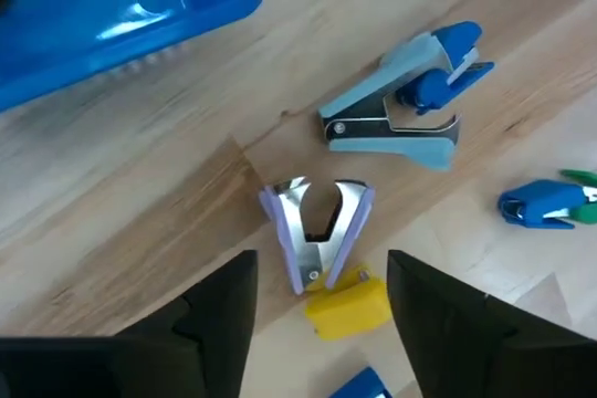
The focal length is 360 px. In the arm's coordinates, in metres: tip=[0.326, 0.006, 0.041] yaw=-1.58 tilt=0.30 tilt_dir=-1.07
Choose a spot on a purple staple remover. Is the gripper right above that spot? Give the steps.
Purple staple remover: at (315, 253)
Spot straight below the gripper: (295, 234)
Error right in the picture ≈ 0.010 m
Error up in the picture ≈ -0.011 m
Picture right, in the arm's axes = (cos(yaw), sin(yaw)) = (cos(-1.58), sin(-1.58)) = (-0.009, -1.000)
Picture up, in the arm's axes = (-sin(yaw), cos(yaw)) = (1.000, -0.009)
Move = error right · picture right + error up · picture up = 0.010 · (-0.009, -1.000) + (-0.011) · (1.000, -0.009) = (-0.011, -0.010) m
New position = tip + move = (0.326, 0.006) + (-0.011, -0.010) = (0.315, -0.004) m
Distance to move = √((-0.011)² + (-0.010)²) = 0.015 m
Lined up (within 0.02 m)? 0.015 < 0.02, so yes
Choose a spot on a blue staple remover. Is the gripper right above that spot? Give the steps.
Blue staple remover: at (538, 202)
Spot straight below the gripper: (295, 234)
Error right in the picture ≈ 0.127 m
Error up in the picture ≈ 0.004 m
Picture right, in the arm's axes = (cos(yaw), sin(yaw)) = (cos(-1.58), sin(-1.58)) = (-0.009, -1.000)
Picture up, in the arm's axes = (-sin(yaw), cos(yaw)) = (1.000, -0.009)
Move = error right · picture right + error up · picture up = 0.127 · (-0.009, -1.000) + 0.004 · (1.000, -0.009) = (0.003, -0.127) m
New position = tip + move = (0.326, 0.006) + (0.003, -0.127) = (0.329, -0.121) m
Distance to move = √(0.003² + (-0.127)²) = 0.127 m
Lined up (within 0.02 m)? 0.127 ≥ 0.02, so no
